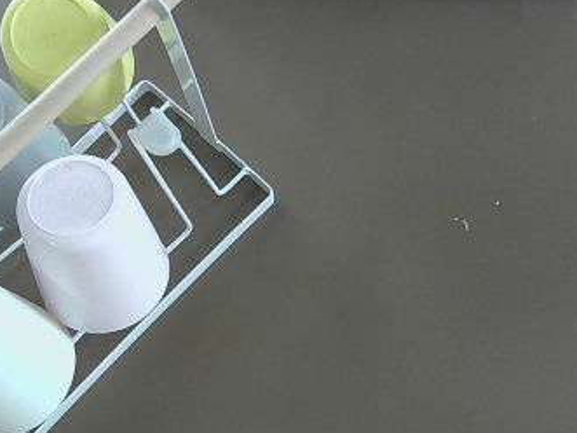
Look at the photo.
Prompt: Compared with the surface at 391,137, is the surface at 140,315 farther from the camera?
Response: no

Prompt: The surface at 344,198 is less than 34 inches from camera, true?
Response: yes

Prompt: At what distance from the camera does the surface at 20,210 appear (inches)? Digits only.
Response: 15.4

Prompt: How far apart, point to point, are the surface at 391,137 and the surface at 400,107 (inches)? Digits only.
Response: 0.9

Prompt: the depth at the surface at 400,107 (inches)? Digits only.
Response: 22.7

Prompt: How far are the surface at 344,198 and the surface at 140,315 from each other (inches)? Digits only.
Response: 7.0

